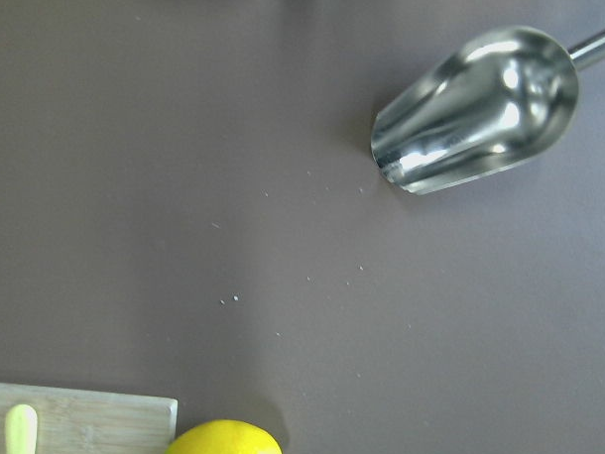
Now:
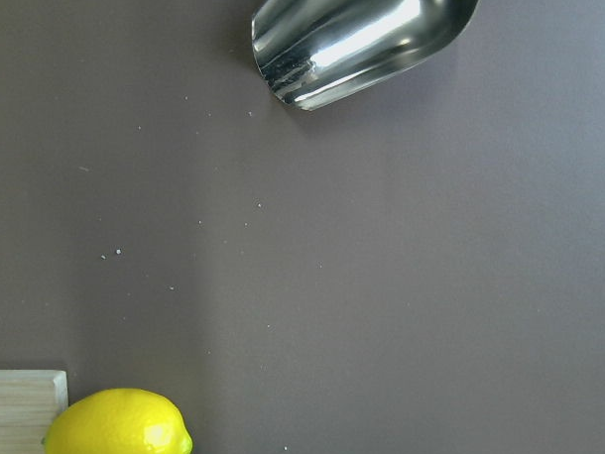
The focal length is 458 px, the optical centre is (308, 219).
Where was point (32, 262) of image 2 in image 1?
[162, 301]
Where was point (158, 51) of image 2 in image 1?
[289, 133]
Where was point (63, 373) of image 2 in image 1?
[176, 401]
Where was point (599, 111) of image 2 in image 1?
out of view
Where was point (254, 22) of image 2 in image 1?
[376, 120]
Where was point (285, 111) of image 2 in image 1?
[391, 191]
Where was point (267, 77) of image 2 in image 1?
[378, 162]
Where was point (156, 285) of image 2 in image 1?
[265, 331]
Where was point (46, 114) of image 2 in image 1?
[190, 177]
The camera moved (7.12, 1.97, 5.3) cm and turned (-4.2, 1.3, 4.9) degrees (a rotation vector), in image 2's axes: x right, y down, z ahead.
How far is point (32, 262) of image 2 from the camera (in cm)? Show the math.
In image 1: (162, 301)
Lens distortion: small
With the camera's turn undone = (162, 301) rotated by (4.2, -1.3, -4.9) degrees = (158, 280)
Parallax in x = 158 - 32 = 126 px
Pixels from centre = 158 - 308 = -150 px
Depth = (focal length * move right - pixels from centre * move ahead) / parallax = (458 * 7.12 - (-150) * 5.3) / 126 = (3260.96 - (-795)) / 126 = 4055.96 / 126 = 32.2 cm
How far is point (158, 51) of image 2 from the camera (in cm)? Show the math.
In image 1: (289, 133)
Lens distortion: small
With the camera's turn undone = (289, 133) rotated by (4.2, -1.3, -4.9) degrees = (269, 100)
Parallax in x = 269 - 158 = 111 px
Pixels from centre = 269 - 308 = -39 px
Depth = (focal length * move right - pixels from centre * move ahead) / parallax = (458 * 7.12 - (-39) * 5.3) / 111 = (3260.96 - (-206.7)) / 111 = 3467.66 / 111 = 31.2 cm
